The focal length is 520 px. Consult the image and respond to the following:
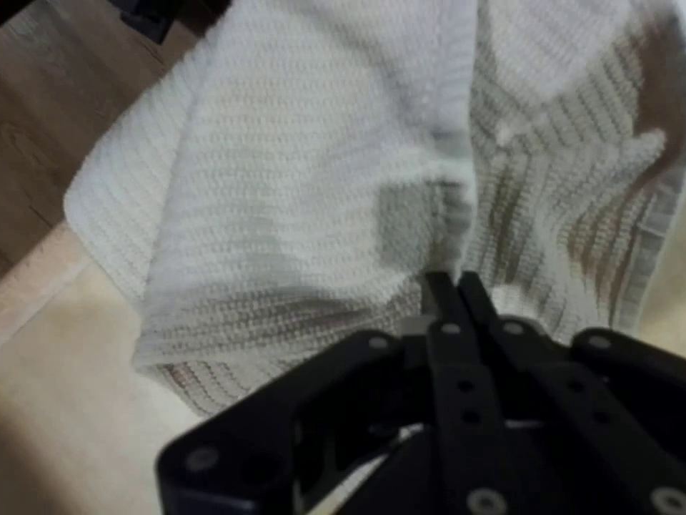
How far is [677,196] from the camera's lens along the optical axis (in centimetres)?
17.2

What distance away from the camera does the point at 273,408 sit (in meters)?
0.10

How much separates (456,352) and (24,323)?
0.19 meters

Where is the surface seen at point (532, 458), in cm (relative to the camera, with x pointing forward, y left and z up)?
(8.7, -3.2, -3.4)

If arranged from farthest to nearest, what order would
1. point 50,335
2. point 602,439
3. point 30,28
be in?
point 30,28, point 50,335, point 602,439

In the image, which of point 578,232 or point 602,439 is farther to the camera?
point 578,232

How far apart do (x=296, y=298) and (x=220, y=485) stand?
95 millimetres

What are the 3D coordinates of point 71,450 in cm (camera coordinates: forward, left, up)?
(23.4, 11.9, -8.5)

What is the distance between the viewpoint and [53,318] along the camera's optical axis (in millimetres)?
222

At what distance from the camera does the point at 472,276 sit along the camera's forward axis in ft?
0.53

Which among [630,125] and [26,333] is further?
[26,333]

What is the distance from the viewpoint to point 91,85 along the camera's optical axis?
1.01 metres

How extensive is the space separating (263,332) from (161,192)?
67 millimetres

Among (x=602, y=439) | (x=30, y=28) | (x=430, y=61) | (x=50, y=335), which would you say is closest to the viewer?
(x=602, y=439)

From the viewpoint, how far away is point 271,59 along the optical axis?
0.571ft

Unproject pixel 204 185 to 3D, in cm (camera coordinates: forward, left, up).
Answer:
(17.4, 4.5, 2.4)

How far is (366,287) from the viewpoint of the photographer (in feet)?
0.57

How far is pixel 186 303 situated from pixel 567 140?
5.45 inches

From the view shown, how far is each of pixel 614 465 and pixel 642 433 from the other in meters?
0.01

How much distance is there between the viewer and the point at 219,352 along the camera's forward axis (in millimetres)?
173

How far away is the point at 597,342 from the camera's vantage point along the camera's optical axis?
0.386ft

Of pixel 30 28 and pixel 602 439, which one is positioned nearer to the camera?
pixel 602 439

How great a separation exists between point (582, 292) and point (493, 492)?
0.426ft
